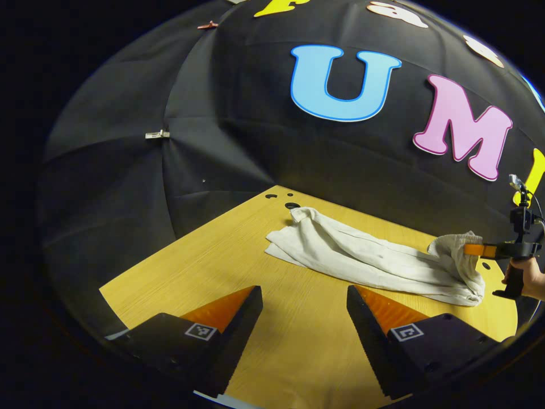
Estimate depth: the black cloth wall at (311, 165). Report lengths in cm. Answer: ~62.8 centimeters
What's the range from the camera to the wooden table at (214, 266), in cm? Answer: ~34.9 centimeters
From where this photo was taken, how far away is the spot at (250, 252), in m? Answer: ~0.406 meters
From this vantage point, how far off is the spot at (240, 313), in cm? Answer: ~10.0 centimeters
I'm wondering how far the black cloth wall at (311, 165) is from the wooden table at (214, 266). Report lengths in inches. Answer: ~19.3 inches
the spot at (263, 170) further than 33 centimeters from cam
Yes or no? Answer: Yes
